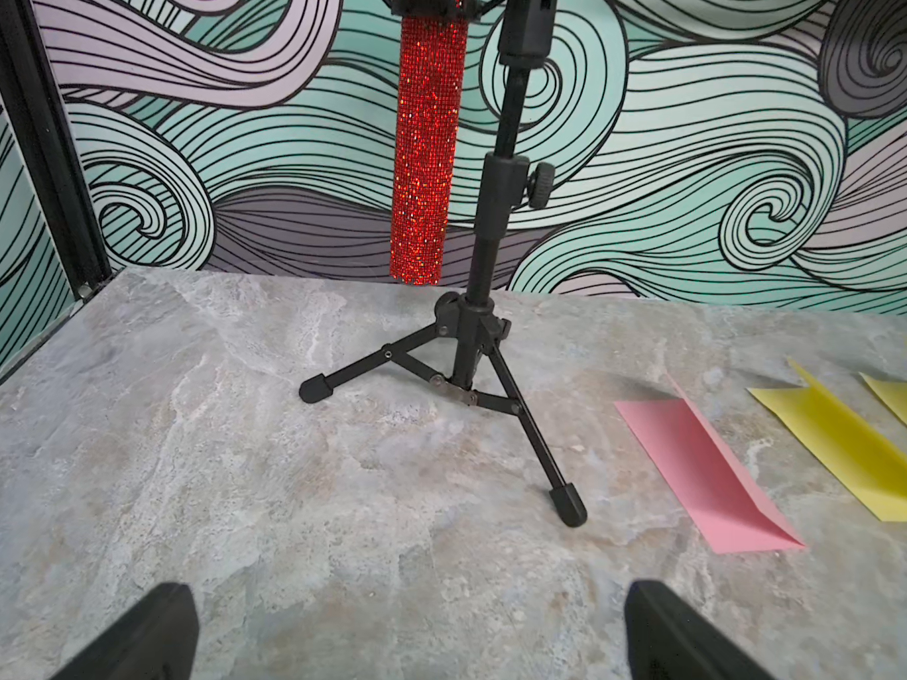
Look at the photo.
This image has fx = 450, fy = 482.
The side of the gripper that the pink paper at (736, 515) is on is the right.
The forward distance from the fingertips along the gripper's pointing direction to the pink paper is fourteen centimetres.
